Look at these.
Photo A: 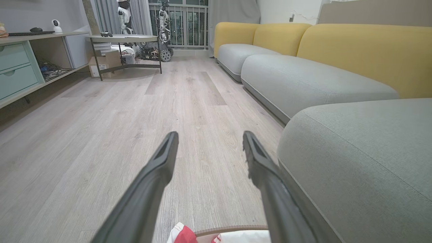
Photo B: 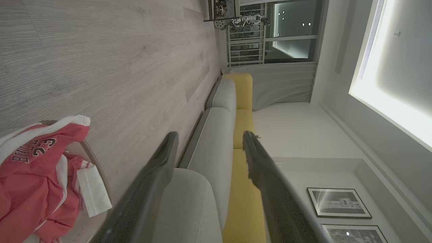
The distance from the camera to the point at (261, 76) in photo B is 362 cm.
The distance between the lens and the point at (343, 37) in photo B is 313 cm.
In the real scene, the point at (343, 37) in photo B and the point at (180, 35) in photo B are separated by 346 cm, point to point.
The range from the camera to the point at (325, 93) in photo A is 79 cm.
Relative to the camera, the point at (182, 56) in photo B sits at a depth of 134 cm.
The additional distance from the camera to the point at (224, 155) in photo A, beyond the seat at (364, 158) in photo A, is 48 cm.
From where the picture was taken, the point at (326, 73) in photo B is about 350 cm away.
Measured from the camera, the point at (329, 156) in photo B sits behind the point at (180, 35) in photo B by 102 cm.
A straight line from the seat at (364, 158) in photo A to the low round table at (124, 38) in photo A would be 213 cm long.
